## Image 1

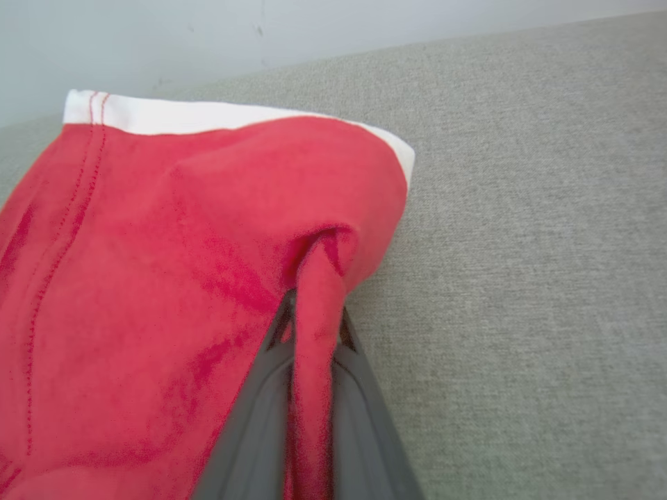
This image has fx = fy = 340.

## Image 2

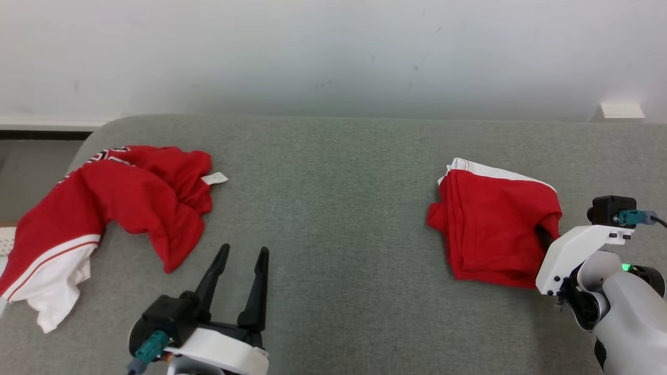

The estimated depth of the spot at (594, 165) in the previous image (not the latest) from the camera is 16.7cm.
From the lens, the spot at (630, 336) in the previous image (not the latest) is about 12.7cm away.
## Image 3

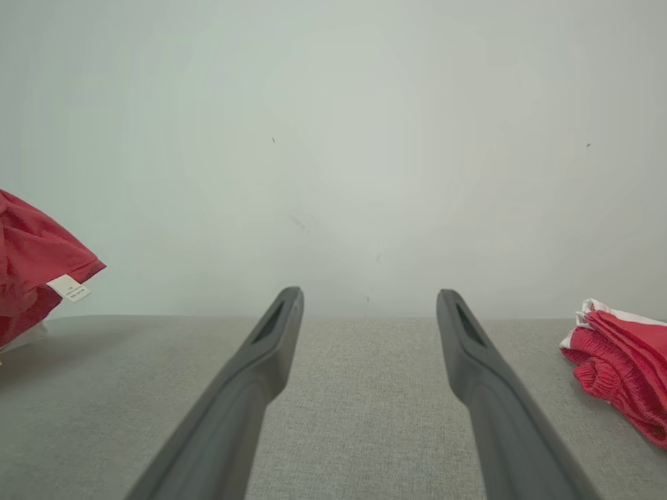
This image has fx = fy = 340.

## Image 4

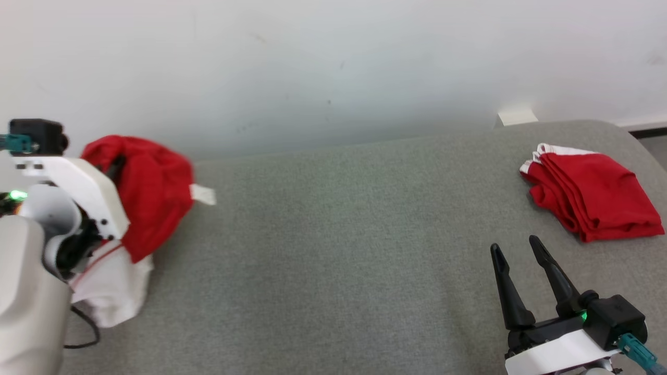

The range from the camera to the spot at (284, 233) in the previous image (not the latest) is 70.8cm.
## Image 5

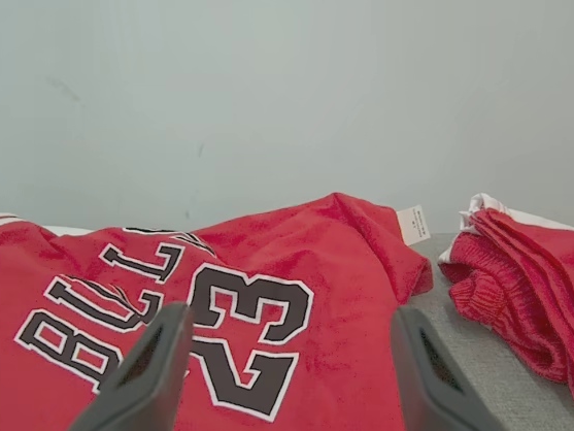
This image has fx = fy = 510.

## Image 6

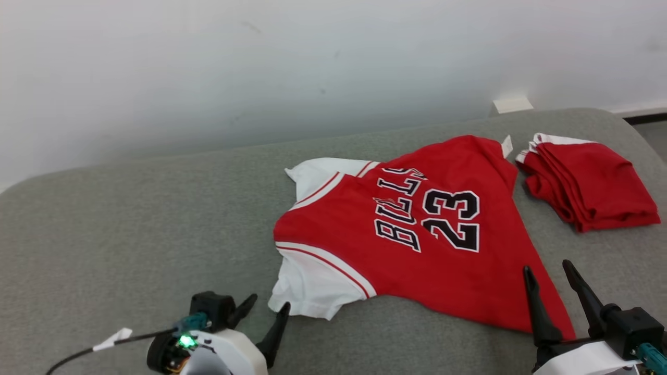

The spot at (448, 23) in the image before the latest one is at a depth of 60.2cm.
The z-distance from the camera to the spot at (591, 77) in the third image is 49.1cm.
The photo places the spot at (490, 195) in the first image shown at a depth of 16.5cm.
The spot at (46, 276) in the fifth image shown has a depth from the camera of 28.2cm.
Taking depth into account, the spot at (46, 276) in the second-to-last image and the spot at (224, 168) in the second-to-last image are 41.1cm apart.
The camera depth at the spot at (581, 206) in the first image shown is 15.6cm.
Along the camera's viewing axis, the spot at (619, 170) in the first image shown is 16.3cm out.
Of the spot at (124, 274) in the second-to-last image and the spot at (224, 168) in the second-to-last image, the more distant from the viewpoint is the spot at (224, 168) in the second-to-last image.
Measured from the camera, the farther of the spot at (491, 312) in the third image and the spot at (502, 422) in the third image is the spot at (491, 312) in the third image.
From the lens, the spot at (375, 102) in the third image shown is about 58.8cm away.
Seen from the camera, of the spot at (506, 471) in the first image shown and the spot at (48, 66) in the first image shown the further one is the spot at (48, 66) in the first image shown.
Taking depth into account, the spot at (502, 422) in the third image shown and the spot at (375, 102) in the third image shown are 60.1cm apart.
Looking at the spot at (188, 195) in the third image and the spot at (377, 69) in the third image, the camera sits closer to the spot at (377, 69) in the third image.
